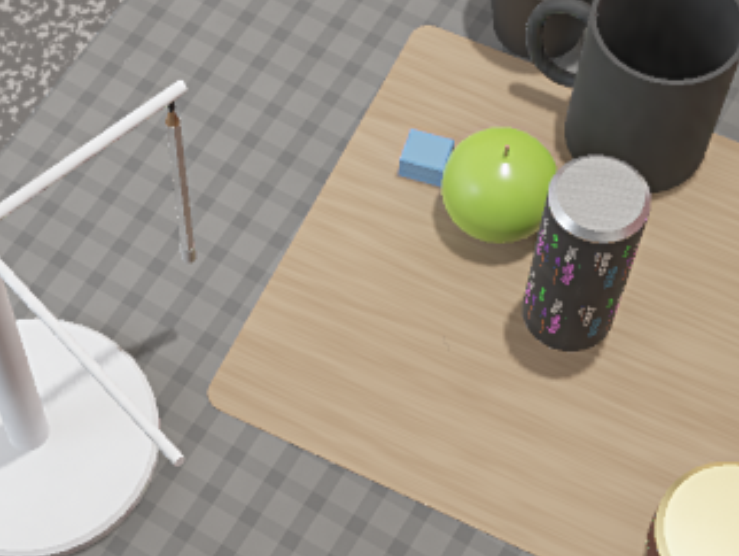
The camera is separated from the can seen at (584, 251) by 91 cm.
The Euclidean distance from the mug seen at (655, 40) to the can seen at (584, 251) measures 22 cm.
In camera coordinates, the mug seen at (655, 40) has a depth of 107 cm.
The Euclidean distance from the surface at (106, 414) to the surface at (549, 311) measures 26 cm.
